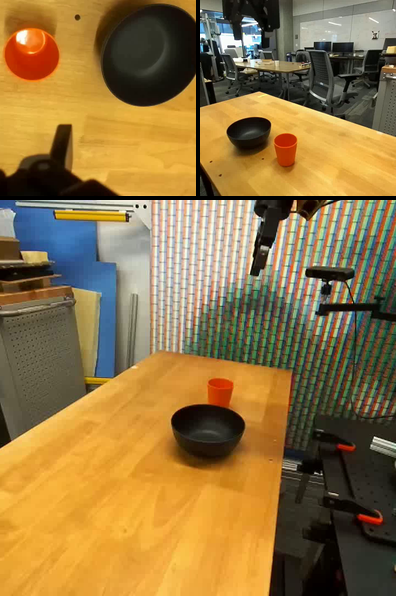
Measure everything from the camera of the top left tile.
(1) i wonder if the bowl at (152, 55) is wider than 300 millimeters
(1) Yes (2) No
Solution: 2
